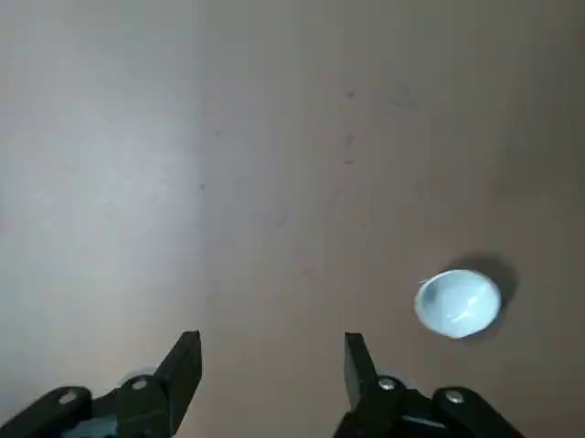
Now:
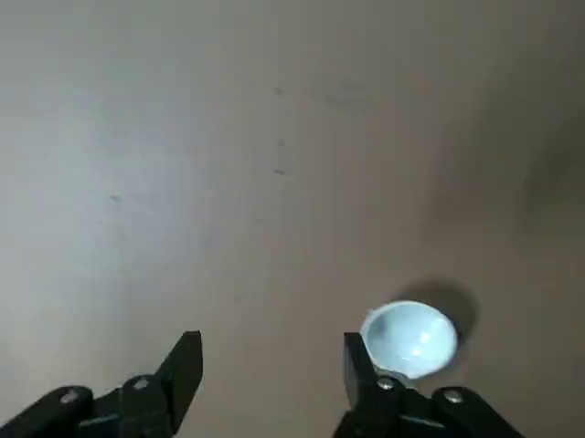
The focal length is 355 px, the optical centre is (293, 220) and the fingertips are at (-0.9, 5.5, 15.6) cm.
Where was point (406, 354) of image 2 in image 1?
[454, 316]
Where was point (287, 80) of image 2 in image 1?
[357, 85]
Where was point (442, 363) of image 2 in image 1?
[486, 323]
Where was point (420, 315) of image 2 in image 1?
[470, 281]
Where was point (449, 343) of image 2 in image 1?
[493, 305]
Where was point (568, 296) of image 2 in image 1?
out of view
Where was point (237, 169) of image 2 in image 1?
[309, 161]
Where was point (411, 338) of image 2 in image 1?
[460, 302]
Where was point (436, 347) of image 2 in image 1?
[482, 309]
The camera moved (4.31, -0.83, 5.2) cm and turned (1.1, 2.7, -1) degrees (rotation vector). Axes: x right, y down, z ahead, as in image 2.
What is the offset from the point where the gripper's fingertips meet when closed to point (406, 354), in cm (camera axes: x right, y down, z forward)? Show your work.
Same point in image 1: (454, 316)
Lens distortion: small
Without the rotation = (454, 316) rotated by (-1.1, -2.7, 1) degrees = (433, 324)
Parallax in y = 324 - 354 = -30 px
Pixels from centre = 324 - 220 = 104 px
Depth = (focal length * move down - pixels from centre * move ahead) / parallax = (355 * (-0.83) - 104 * 5.2) / (-30) = (-294.65 - 540.8) / (-30) = -835.45 / (-30) = 27.8 cm
Right of the camera = (x - centre x) * depth / focal length = (406 - 293) * 27.8 / 355 = 8.8 cm
Down from the camera = (y - centre y) * depth / focal length = (354 - 220) * 27.8 / 355 = 10.5 cm
Offset = (right, down, depth) - fingertips = (8.8, 10.5, 27.8) - (-0.9, 5.5, 15.6) = (9.7, 5.0, 12.2) cm
Between the fingers? no
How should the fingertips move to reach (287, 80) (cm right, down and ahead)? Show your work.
Same point in image 1: (357, 85)
Lens distortion: small
Without the rotation = (357, 85) rotated by (-1.1, -2.7, 1) degrees = (342, 95)
Parallax in x = 342 - 287 = 55 px
Pixels from centre = 342 - 293 = 49 px
Depth = (focal length * move right - pixels from centre * move ahead) / parallax = (355 * 4.31 - 49 * 5.2) / 55 = (1530.05 - 254.8) / 55 = 1275.25 / 55 = 23.2 cm
Right of the camera = (x - centre x) * depth / focal length = (287 - 293) * 23.2 / 355 = -0.4 cm
Down from the camera = (y - centre y) * depth / focal length = (80 - 220) * 23.2 / 355 = -9.1 cm
Offset = (right, down, depth) - fingertips = (-0.4, -9.1, 23.2) - (-0.9, 5.5, 15.6) = (0.5, -14.6, 7.6) cm
Between the fingers? no
